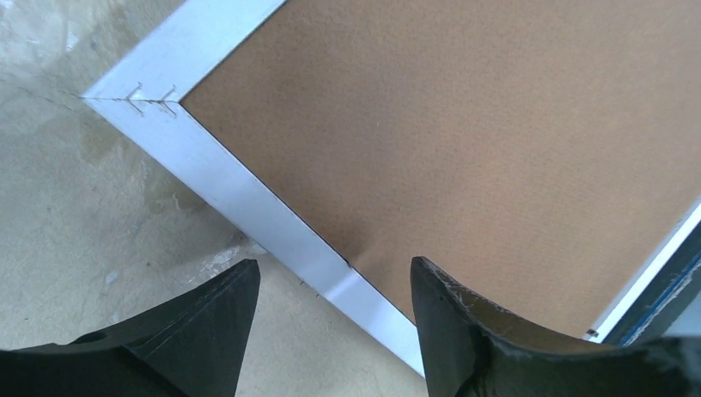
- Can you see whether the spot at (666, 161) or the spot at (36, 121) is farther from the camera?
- the spot at (666, 161)
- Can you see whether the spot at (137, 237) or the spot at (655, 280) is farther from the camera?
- the spot at (655, 280)
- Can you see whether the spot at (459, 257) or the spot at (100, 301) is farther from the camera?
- the spot at (459, 257)
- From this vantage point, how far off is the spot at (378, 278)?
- 17.5 centimeters
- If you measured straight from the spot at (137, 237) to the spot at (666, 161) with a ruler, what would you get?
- 33.3 centimeters
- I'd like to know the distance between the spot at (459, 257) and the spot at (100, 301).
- 16.6 centimeters
